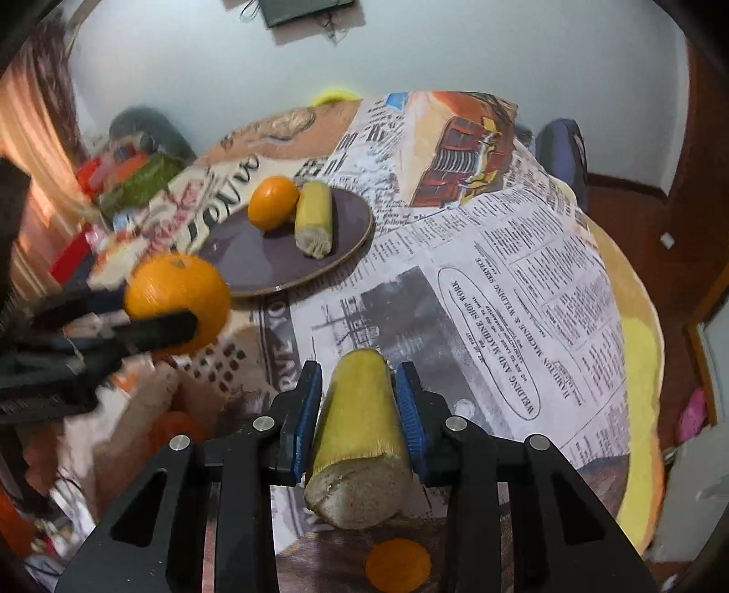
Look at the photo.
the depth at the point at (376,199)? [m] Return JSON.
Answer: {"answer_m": 0.305}
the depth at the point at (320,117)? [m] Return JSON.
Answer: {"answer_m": 0.506}
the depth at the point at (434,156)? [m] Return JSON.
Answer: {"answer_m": 0.328}
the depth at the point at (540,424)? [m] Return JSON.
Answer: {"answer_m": 0.131}
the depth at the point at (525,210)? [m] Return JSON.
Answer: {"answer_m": 0.239}
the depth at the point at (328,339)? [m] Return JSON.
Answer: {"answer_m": 0.206}
